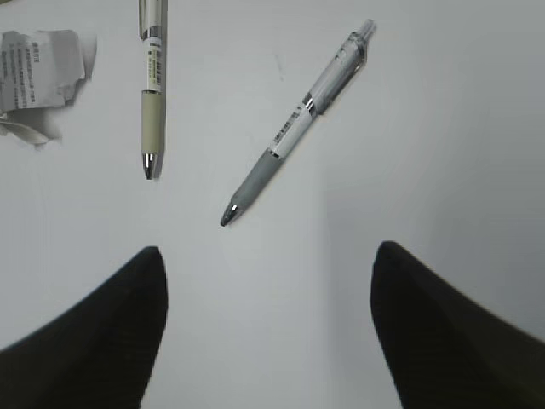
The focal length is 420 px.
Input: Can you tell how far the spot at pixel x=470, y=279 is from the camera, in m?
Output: 0.229 m
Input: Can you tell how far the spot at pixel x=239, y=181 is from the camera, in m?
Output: 0.252 m
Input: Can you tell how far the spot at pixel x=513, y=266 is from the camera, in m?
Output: 0.226 m
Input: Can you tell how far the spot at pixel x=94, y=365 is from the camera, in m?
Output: 0.076 m
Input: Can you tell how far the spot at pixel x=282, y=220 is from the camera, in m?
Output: 0.247 m
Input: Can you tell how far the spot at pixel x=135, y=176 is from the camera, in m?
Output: 0.264 m
